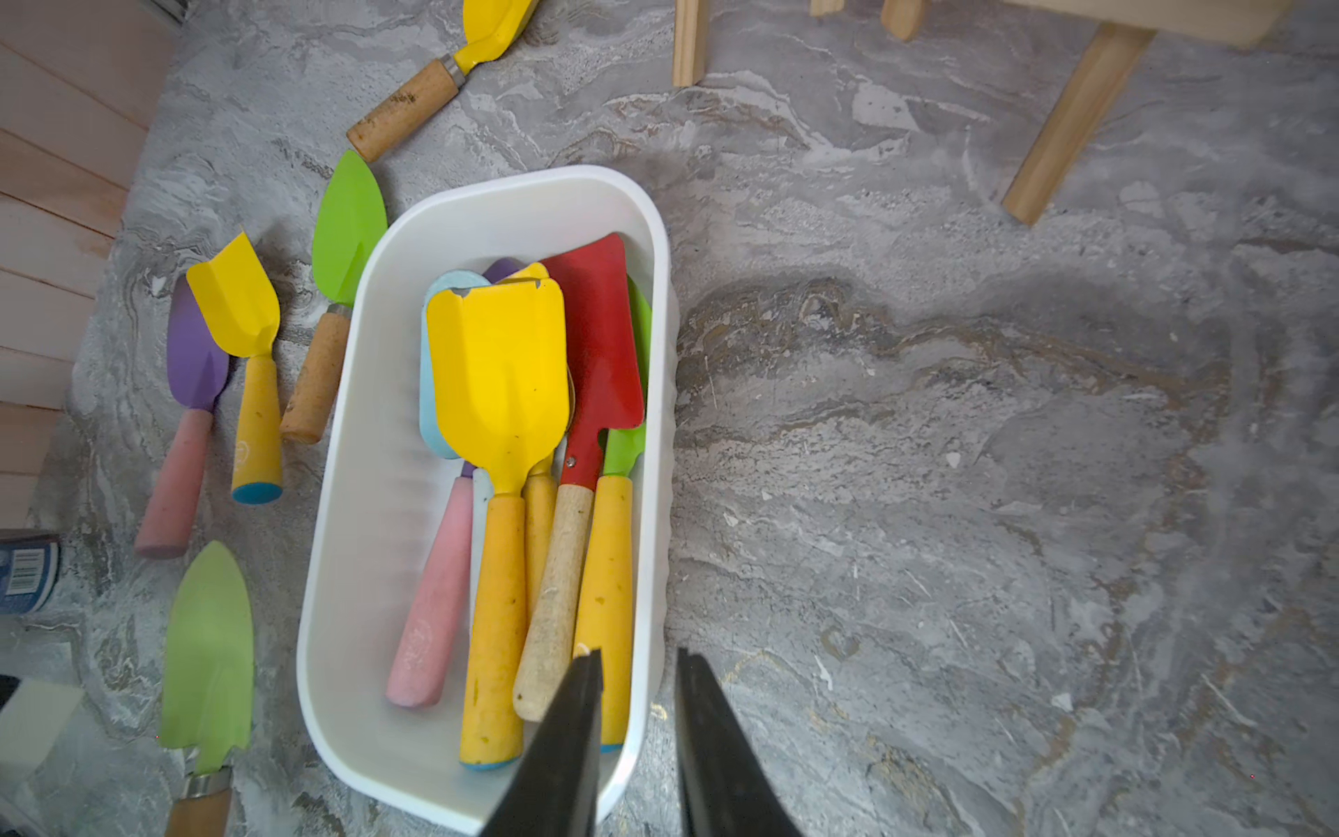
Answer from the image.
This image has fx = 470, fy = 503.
Planning a pinch grasp on the yellow blade at x=495, y=329: how wide is it? Measure in centimetres.
The yellow blade at x=495, y=329: about 6.6 cm.

Would you say the light green blade at x=211, y=646 or the white storage box is farther from the camera?
That's the light green blade.

What is the true length of the yellow blade at x=495, y=329, not its size in pixels? Measure in centimetres.
Around 9.8 cm, longest side.

Any idea how far the white storage box at x=388, y=748 is from the light green blade at x=211, y=646? Measure in centimetres.
Somewhere around 11.8 cm.

depth from camera for the yellow blade at x=495, y=329
Measure in centimetres.
The yellow blade at x=495, y=329 sits about 23.6 cm away.

